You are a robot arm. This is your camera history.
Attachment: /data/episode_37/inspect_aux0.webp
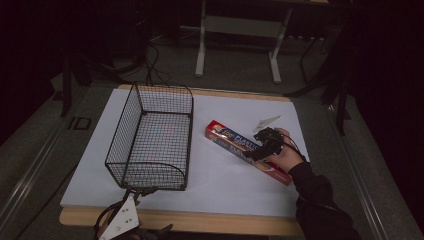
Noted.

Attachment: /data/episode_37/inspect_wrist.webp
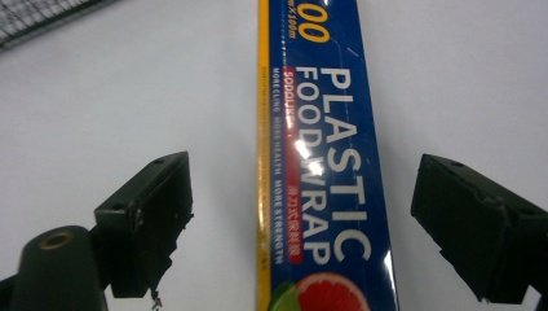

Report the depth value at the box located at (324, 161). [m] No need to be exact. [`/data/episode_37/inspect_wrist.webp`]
0.12
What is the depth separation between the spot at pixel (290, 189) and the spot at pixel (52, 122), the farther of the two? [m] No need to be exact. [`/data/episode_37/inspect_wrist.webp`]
0.07
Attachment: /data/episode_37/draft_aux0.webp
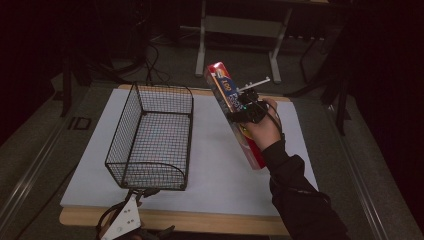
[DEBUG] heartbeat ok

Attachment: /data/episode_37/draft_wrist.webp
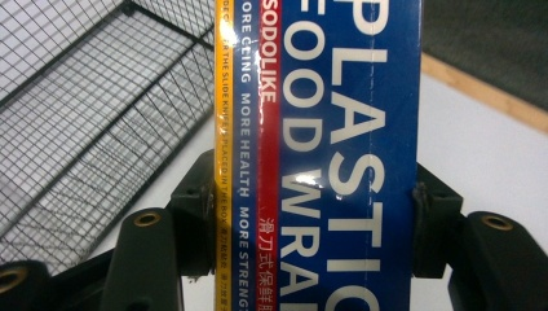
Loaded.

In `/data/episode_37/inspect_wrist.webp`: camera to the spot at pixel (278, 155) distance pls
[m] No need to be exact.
0.12
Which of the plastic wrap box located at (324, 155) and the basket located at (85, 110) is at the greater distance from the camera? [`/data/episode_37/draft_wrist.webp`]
basket
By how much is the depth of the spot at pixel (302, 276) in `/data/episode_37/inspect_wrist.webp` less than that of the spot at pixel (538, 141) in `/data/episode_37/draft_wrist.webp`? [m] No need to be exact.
0.21
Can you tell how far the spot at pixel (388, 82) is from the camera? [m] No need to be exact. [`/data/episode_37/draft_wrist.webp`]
0.06
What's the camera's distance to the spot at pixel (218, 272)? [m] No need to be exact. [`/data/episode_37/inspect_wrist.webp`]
0.15
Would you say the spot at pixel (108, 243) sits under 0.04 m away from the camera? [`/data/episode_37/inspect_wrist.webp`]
no
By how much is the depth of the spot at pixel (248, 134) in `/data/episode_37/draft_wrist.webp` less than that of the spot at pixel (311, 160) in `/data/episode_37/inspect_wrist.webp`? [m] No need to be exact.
0.05
